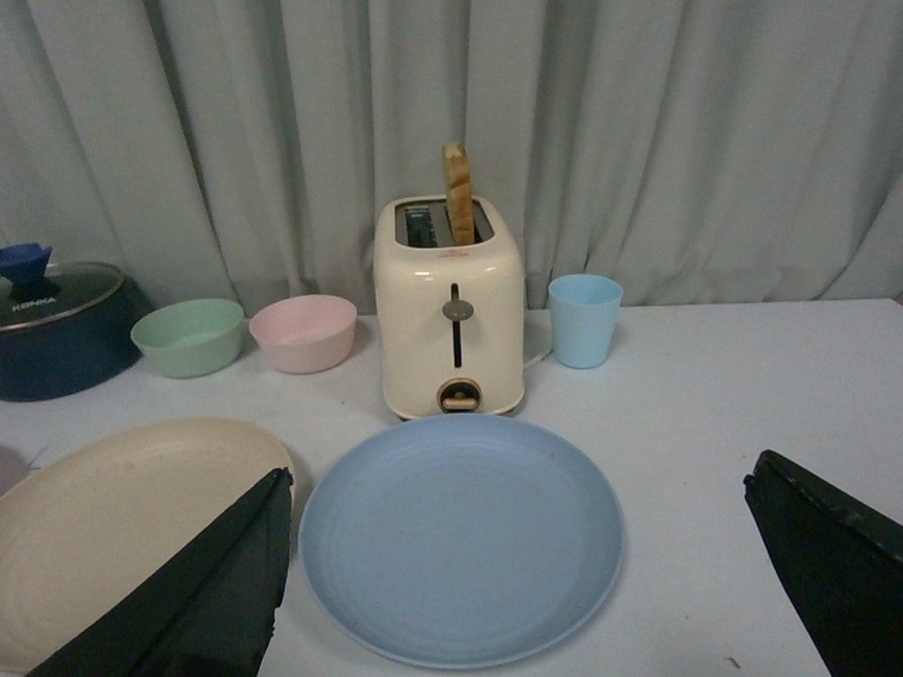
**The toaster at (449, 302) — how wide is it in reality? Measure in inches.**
4.9 inches.

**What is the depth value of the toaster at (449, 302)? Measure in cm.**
44.0 centimetres.

